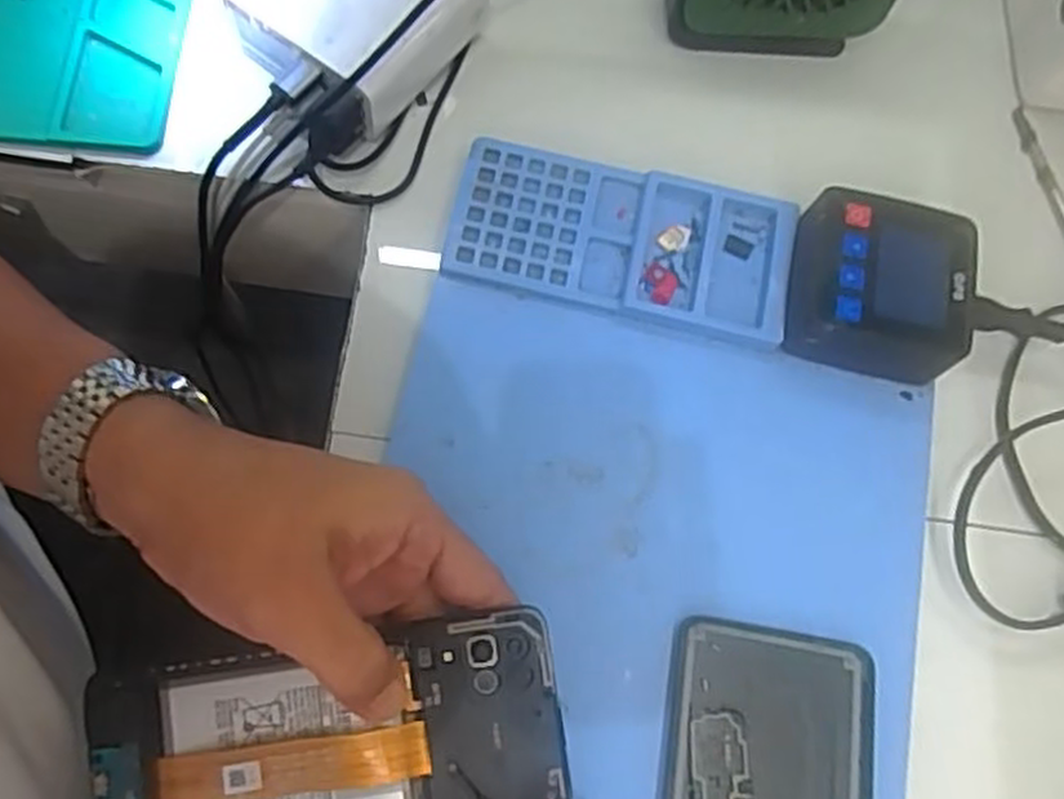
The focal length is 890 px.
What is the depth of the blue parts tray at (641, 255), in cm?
39.6
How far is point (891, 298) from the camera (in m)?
0.368
